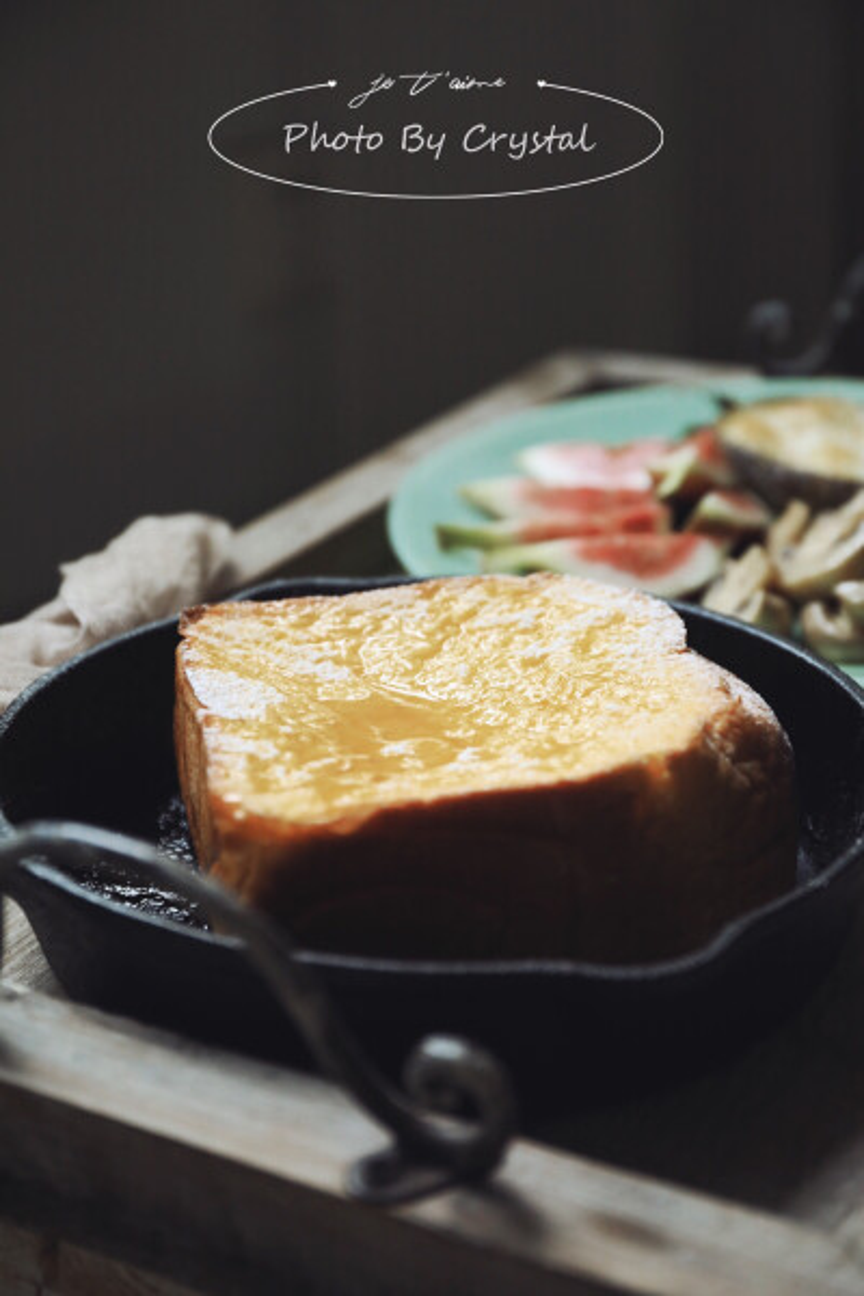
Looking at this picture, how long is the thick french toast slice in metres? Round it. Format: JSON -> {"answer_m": 0.13}
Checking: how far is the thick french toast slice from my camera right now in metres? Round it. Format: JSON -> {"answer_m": 0.48}
